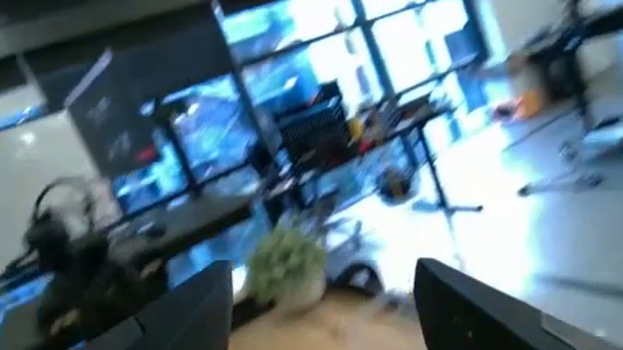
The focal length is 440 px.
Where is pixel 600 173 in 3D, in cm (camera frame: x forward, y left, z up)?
(301.1, -190.0, 0.4)

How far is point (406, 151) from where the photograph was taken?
4.27 m

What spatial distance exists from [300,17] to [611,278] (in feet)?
9.42

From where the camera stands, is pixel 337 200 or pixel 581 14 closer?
pixel 581 14

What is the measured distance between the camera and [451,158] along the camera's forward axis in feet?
14.29

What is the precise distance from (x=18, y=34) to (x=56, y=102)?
19.31 inches

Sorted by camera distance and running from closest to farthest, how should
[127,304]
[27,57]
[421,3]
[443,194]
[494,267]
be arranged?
[127,304]
[494,267]
[27,57]
[443,194]
[421,3]

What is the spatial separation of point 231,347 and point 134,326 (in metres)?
0.72

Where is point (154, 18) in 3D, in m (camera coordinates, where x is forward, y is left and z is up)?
(3.236, 1.149, 1.143)

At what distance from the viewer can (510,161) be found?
401.1 centimetres

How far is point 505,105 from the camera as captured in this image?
14.787 feet

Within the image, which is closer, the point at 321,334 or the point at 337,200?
the point at 321,334

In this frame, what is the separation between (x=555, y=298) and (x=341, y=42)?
8.877 ft

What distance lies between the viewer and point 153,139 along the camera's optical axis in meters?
1.32

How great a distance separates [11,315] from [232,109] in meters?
2.43

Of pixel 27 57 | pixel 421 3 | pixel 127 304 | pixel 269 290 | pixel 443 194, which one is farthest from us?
pixel 421 3

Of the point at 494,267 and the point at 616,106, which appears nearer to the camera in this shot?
the point at 494,267

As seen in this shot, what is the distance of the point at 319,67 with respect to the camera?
3.83 metres

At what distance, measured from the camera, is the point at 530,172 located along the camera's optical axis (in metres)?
3.57

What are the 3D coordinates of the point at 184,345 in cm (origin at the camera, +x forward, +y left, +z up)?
(6.9, 2.1, -2.8)

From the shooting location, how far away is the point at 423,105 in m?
2.91

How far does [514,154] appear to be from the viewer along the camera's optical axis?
413.9cm

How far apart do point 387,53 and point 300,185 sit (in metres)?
2.00
